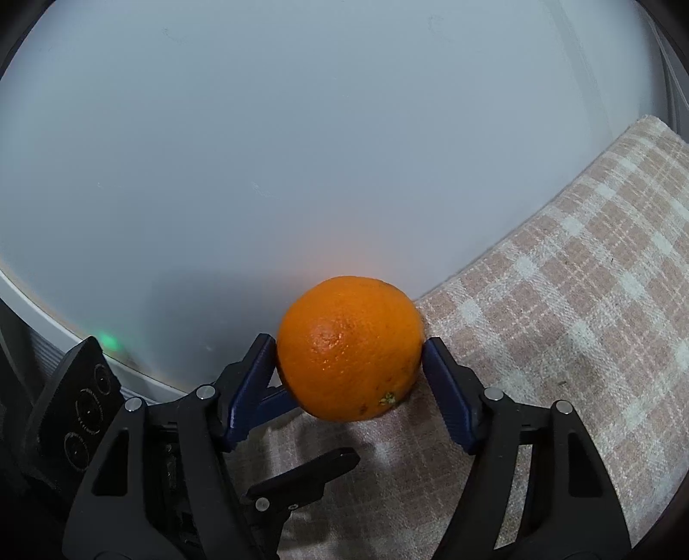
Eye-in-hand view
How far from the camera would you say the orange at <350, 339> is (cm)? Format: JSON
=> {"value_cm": 9.6}
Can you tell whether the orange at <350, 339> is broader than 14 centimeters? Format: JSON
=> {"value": false}
